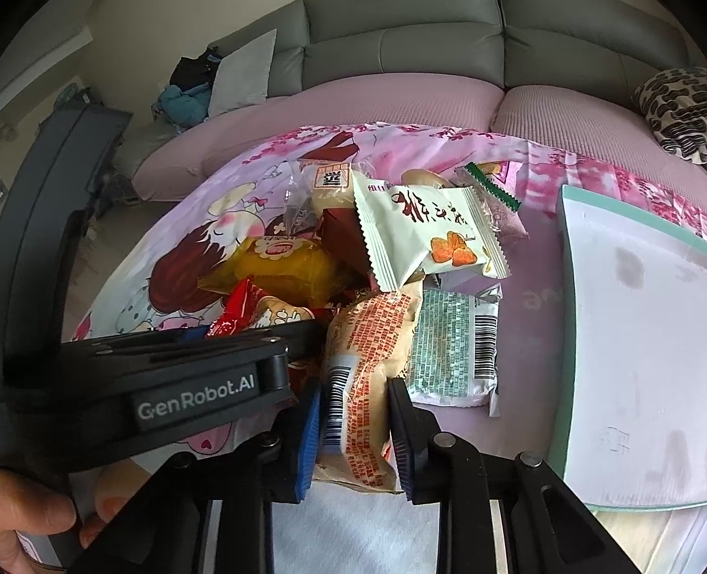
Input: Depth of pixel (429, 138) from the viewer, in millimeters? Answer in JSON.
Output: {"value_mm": 326}
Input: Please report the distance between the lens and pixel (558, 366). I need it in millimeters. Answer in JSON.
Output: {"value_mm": 130}
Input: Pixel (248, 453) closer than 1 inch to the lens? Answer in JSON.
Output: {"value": false}
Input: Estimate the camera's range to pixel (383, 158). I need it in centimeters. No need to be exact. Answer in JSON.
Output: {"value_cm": 31}
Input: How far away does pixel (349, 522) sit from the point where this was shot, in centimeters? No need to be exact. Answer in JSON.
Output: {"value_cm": 10}
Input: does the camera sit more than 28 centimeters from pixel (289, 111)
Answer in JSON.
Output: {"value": true}
